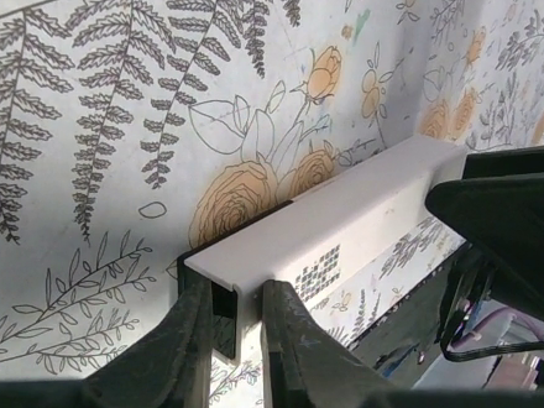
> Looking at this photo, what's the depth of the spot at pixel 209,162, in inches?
Roughly 5.9 in from the viewpoint.
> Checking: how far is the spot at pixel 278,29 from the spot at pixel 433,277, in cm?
My estimate is 27.0 cm.
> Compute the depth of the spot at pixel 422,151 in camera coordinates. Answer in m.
Around 0.229 m.
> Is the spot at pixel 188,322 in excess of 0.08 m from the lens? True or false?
true
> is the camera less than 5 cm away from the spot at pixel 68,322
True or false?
false
